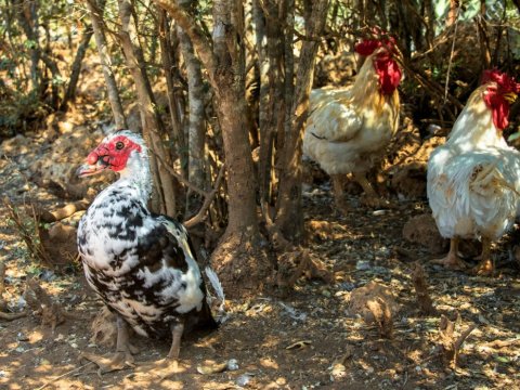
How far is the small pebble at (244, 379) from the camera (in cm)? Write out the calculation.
Edges: (235, 380), (251, 380)
Real size ≈ 9.1 cm
Size in the image = 251 - 235 = 16 px
Focal length ≈ 650 px
Depth = focal length * real size / size in the image = 650 * 9.1 / 16 = 369.7 cm
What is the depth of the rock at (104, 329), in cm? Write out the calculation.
Edges: (104, 305), (103, 346)
Real size ≈ 27.9 cm
Size in the image = sqrt((104 - 103)^2 + (346 - 305)^2) = 41 px
Depth = focal length * real size / size in the image = 650 * 27.9 / 41 = 442.3 cm
